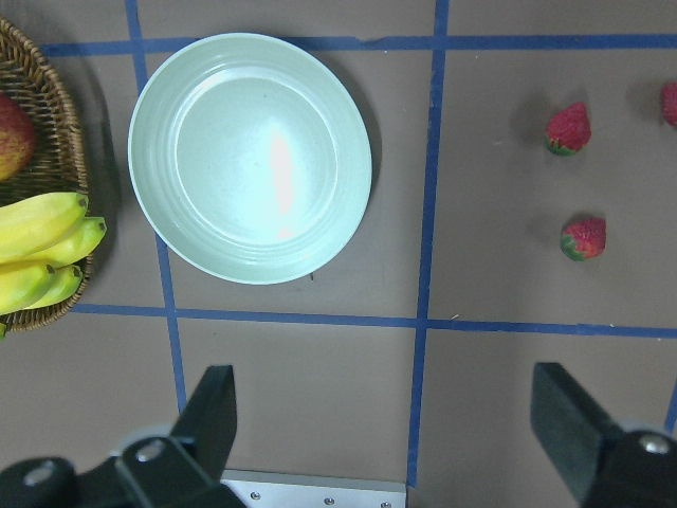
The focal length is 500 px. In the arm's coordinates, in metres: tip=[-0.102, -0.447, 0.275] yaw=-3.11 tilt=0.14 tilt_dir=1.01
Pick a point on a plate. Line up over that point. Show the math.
Plate: at (250, 153)
Where the gripper would land: (392, 197)
Gap right in the picture ≈ -0.116 m
Gap up in the picture ≈ 0.038 m
Picture right, in the arm's axes = (cos(yaw), sin(yaw)) = (cos(-3.11), sin(-3.11)) = (-1.000, -0.032)
Picture up, in the arm's axes = (-sin(yaw), cos(yaw)) = (0.032, -1.000)
Move = gap right · picture right + gap up · picture up = -0.116 · (-1.000, -0.032) + 0.038 · (0.032, -1.000) = (0.117, -0.034) m
New position = tip + move = (-0.102, -0.447) + (0.117, -0.034) = (0.015, -0.481) m
Length of the move = √(0.117² + (-0.034)²) = 0.122 m
Already lined up (within 0.02 m)? 0.122 ≥ 0.02, so no
